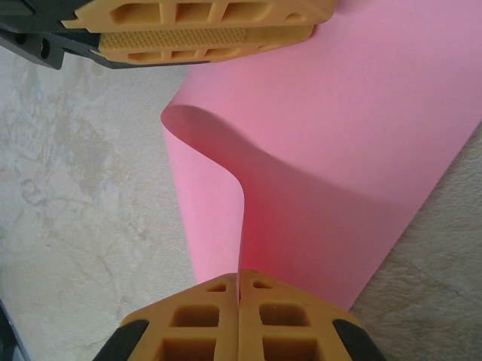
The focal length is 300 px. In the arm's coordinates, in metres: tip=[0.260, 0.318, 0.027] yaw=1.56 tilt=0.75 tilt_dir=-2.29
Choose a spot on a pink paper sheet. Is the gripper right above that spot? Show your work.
Pink paper sheet: at (310, 147)
Going straight down, the gripper lands at: (269, 271)
Offset right in the picture ≈ 0.017 m
Offset up in the picture ≈ 0.044 m
Picture right, in the arm's axes = (cos(yaw), sin(yaw)) = (cos(1.56), sin(1.56)) = (0.011, 1.000)
Picture up, in the arm's axes = (-sin(yaw), cos(yaw)) = (-1.000, 0.011)
Move = offset right × picture right + offset up × picture up = 0.017 × (0.011, 1.000) + 0.044 × (-1.000, 0.011) = (-0.044, 0.017) m
Target = tip + move = (0.260, 0.318) + (-0.044, 0.017) = (0.216, 0.335) m
Length of the move = √((-0.044)² + 0.017²) = 0.047 m
Lined up (within 0.02 m)? 0.047 ≥ 0.02, so no
